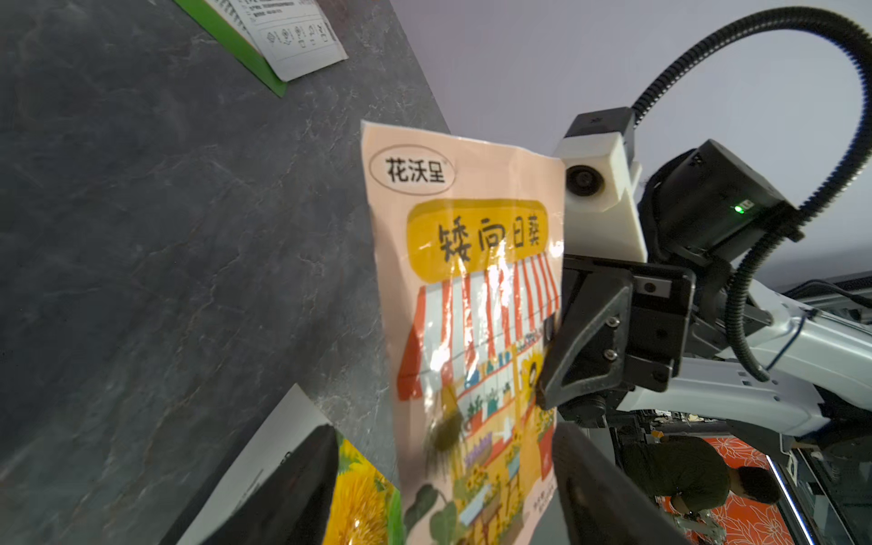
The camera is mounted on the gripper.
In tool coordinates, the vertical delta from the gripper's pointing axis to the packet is 6.5 centimeters up.
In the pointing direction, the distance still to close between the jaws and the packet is 2.5 centimeters.
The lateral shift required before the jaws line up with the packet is 0.7 centimeters to the right.
